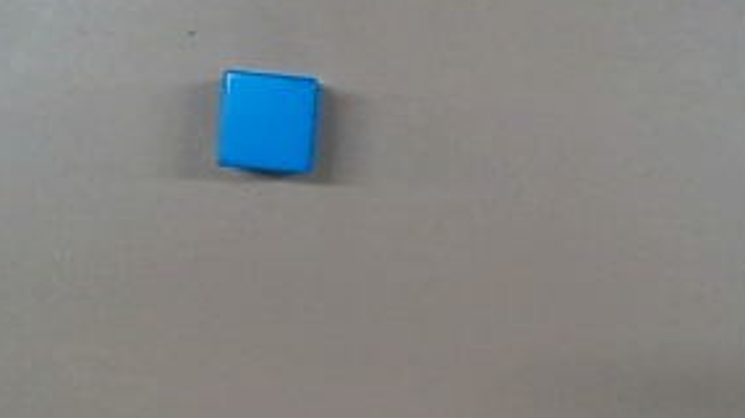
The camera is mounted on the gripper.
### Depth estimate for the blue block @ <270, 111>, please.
approximately 52.6cm

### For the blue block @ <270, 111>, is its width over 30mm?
yes

